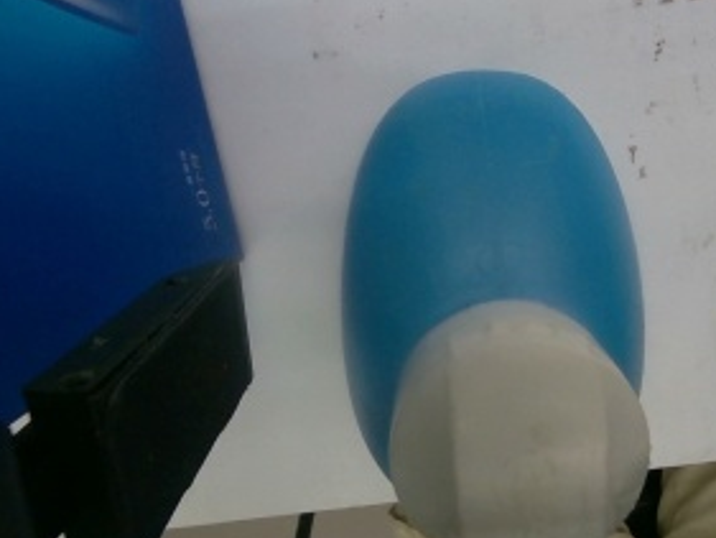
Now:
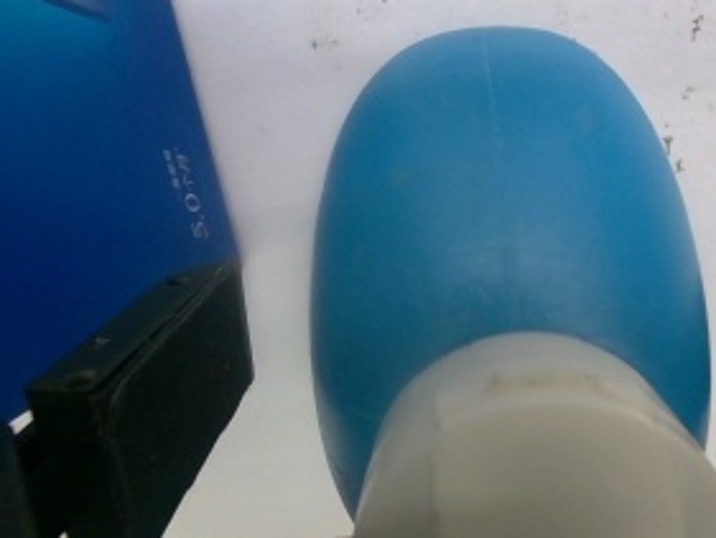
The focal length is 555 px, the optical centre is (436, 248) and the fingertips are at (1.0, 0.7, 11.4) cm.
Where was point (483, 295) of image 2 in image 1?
[480, 274]
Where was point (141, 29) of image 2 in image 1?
[161, 42]
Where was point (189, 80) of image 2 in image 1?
[198, 83]
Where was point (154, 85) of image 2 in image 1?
[170, 90]
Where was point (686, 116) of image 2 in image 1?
[649, 128]
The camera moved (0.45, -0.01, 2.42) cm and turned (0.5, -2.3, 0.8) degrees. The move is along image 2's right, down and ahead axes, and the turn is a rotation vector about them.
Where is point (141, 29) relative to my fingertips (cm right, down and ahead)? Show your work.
Match in image 1: (161, 42)
Lens distortion: small
Corrected for the turn = (161, 42) rotated by (-0.5, 2.3, -0.8) degrees = (186, 55)
Shift in x = 186 - 141 = 45 px
Pixels from centre = 186 - 436 = -250 px
Depth = (focal length × move right - pixels from centre × move ahead) / shift = (555 × 0.45 - (-250) × 2.42) / 45 = (249.75 - (-605)) / 45 = 854.75 / 45 = 19.0 cm
Right of the camera = (x - centre x) × depth / focal length = (141 - 436) × 19.0 / 555 = -10.1 cm
Down from the camera = (y - centre y) × depth / focal length = (29 - 248) × 19.0 / 555 = -7.5 cm
From the fingertips = (right, down, depth) - fingertips = (-10.1, -7.5, 19.0) - (1.0, 0.7, 11.4) = (-11.1, -8.2, 7.6) cm
Would the fingertips close on that exact spot? no
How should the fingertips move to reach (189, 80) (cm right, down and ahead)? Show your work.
Match in image 1: (198, 83)
Lens distortion: small
Corrected for the turn = (198, 83) rotated by (-0.5, 2.3, -0.8) degrees = (222, 94)
Shift in x = 222 - 189 = 33 px
Pixels from centre = 222 - 436 = -214 px
Depth = (focal length × move right - pixels from centre × move ahead) / shift = (555 × 0.45 - (-214) × 2.42) / 33 = (249.75 - (-517.88)) / 33 = 767.63 / 33 = 23.3 cm
Right of the camera = (x - centre x) × depth / focal length = (189 - 436) × 23.3 / 555 = -10.4 cm
Down from the camera = (y - centre y) × depth / focal length = (80 - 248) × 23.3 / 555 = -7.1 cm
From the fingertips = (right, down, depth) - fingertips = (-10.4, -7.1, 23.3) - (1.0, 0.7, 11.4) = (-11.4, -7.8, 11.9) cm
Would the fingertips close on that exact spot? no
